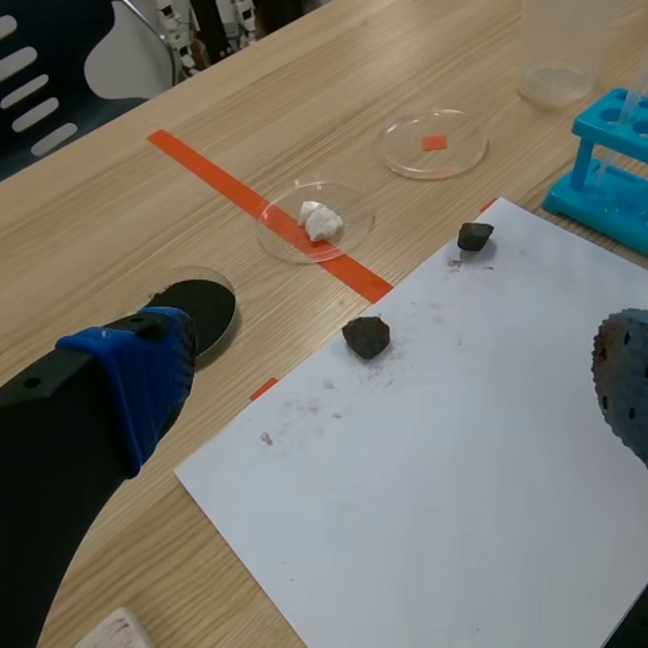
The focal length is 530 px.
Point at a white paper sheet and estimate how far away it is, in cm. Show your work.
Position in the image: (440, 493)
Edges: (383, 299), (632, 603)
Size in pixels = sqrt((632 - 383)**2 + (603 - 299)**2) = 393 px
Real size ~ 21.2 cm
Depth = focal length * real size / size in pixels = 530 * 21.2 / 393 = 28.6 cm
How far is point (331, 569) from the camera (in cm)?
25.7
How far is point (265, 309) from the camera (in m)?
0.36
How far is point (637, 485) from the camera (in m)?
0.26
